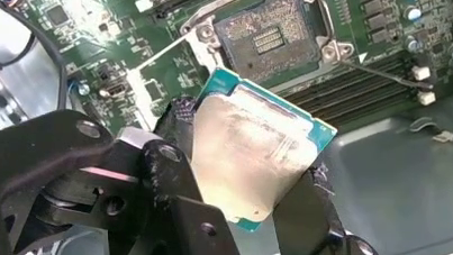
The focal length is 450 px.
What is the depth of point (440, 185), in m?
0.27
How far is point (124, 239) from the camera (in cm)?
10.9
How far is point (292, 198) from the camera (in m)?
0.15
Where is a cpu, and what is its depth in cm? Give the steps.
Location: (245, 147)
Opposite edges: (192, 123), (295, 181)
Apparent span = sqrt((295 - 192)^2 + (181 - 123)^2) = 118 px
True span: about 4.0 cm
Distance = focal length * true span / apparent span = 450 * 4.0 / 118 = 15.3 cm
